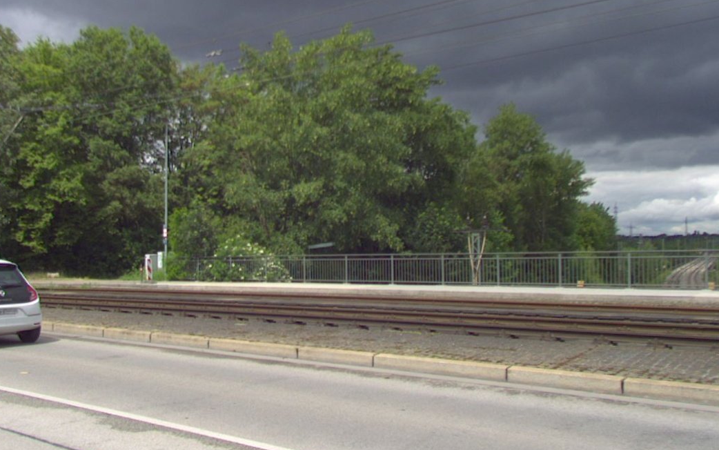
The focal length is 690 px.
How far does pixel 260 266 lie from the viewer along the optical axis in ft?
104

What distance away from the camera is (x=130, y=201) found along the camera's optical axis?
140ft

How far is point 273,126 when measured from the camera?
110 ft

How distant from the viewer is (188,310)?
1715cm

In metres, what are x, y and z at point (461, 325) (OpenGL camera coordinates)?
(1.83, -1.82, -13.16)

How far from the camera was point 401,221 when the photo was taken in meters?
39.1

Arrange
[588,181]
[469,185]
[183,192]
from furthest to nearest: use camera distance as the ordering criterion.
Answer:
[588,181] → [469,185] → [183,192]

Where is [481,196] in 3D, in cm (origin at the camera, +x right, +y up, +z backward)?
(927, 214, -5587)

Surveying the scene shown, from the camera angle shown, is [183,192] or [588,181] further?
[588,181]

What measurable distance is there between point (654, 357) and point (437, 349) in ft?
8.60

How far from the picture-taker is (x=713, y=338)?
10.1m

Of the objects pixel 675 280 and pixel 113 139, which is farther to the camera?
pixel 113 139

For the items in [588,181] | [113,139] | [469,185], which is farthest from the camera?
[588,181]

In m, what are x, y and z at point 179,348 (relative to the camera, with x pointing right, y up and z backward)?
(-3.02, -2.03, -11.21)

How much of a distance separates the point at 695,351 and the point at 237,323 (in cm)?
803

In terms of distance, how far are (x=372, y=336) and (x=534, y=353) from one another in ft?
9.05

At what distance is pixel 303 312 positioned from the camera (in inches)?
604

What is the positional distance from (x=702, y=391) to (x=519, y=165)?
57.1 meters

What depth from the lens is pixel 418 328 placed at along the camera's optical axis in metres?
12.3

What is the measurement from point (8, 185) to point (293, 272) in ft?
67.0

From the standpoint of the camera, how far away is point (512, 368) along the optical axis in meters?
8.37

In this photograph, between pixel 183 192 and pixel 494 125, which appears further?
pixel 494 125

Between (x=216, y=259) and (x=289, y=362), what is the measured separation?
23308mm
